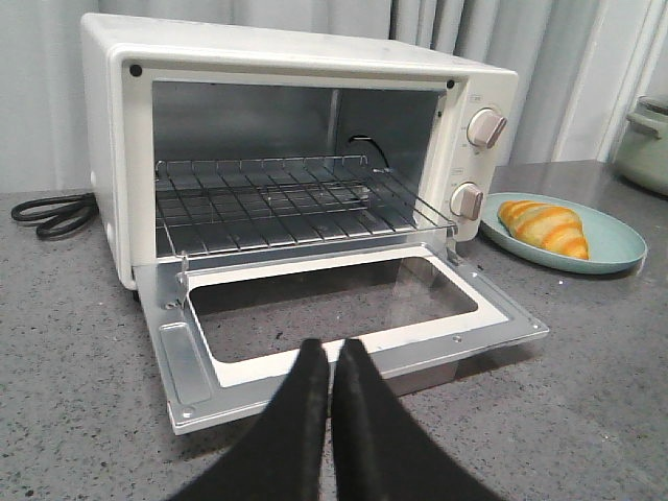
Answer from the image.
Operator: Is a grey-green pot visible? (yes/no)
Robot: Yes.
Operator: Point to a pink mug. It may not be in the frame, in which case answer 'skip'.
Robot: skip
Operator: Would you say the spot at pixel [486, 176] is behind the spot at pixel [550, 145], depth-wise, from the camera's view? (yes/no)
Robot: No.
